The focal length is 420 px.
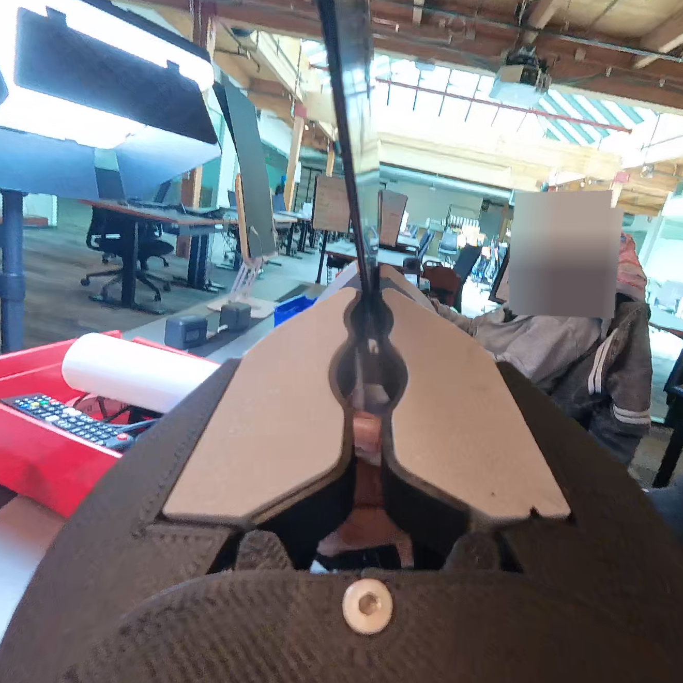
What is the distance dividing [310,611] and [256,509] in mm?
19

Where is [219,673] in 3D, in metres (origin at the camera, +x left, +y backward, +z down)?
(0.013, -0.047, 0.035)

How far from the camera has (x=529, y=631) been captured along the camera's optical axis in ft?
0.158

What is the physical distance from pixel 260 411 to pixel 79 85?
0.414 meters

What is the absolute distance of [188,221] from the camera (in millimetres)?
3211

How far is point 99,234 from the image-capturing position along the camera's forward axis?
3.493m

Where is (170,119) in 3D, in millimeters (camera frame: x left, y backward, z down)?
(171, -421, -226)

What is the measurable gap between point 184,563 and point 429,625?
0.111 ft

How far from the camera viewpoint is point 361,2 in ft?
0.271

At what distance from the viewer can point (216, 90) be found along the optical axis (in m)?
0.998

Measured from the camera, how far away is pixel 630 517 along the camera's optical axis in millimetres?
62

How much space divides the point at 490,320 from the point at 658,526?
1259 millimetres

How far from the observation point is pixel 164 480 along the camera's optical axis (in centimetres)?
7.2

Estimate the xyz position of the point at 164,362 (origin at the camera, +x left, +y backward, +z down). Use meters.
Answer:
(0.213, -0.522, 0.022)

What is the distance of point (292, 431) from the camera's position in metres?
0.079

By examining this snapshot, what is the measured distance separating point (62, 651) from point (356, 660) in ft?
0.114

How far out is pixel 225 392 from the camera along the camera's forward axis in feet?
0.291

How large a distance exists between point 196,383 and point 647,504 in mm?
491
